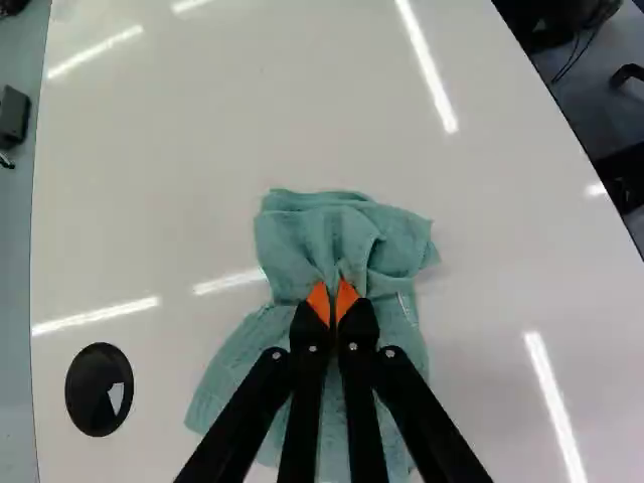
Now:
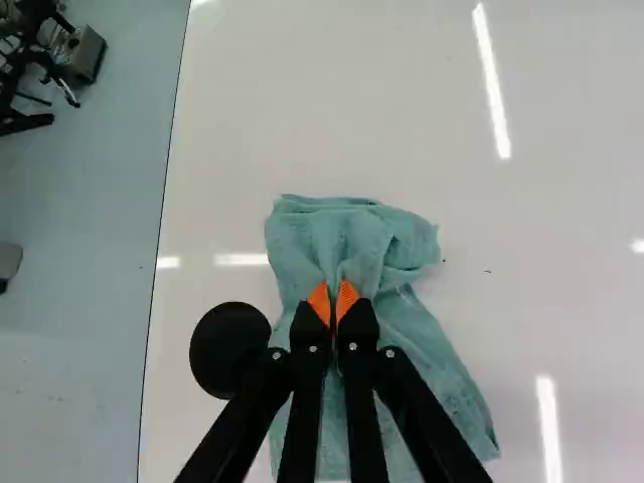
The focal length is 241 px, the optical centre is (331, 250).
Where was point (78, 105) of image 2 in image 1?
[13, 166]
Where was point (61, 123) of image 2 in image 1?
out of view
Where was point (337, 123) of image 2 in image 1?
[160, 152]
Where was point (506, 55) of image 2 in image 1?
[304, 56]
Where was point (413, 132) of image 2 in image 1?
[226, 147]
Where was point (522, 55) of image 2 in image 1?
[318, 52]
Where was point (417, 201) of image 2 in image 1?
[234, 213]
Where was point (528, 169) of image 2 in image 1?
[327, 162]
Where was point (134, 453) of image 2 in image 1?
out of view
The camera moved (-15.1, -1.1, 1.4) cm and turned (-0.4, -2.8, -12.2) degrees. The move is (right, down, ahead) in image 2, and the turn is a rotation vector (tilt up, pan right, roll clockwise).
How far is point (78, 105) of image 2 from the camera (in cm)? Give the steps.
Same point in image 1: (13, 166)
Lens distortion: too large to triangulate
Depth ≈ 150.5 cm
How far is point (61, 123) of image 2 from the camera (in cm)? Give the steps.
Same point in image 1: out of view, so can't triangulate
Depth ≈ 150.8 cm
